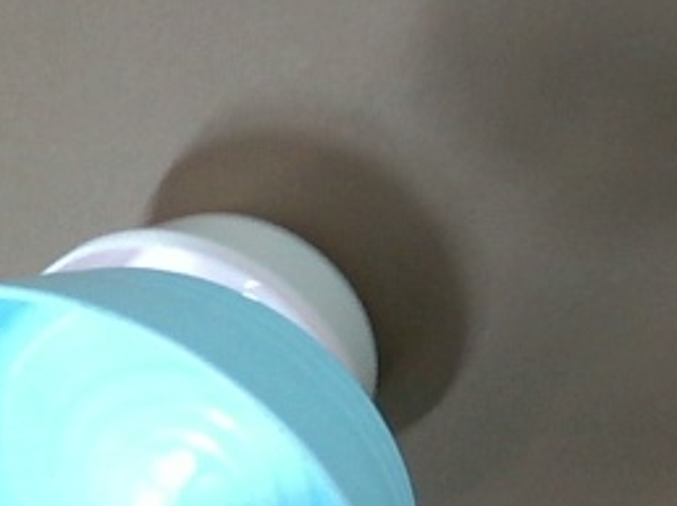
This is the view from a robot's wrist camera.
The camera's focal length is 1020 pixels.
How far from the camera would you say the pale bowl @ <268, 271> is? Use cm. Somewhere near 30.4 cm.
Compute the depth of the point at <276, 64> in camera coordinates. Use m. Roughly 0.320 m.
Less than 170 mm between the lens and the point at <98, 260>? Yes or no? No
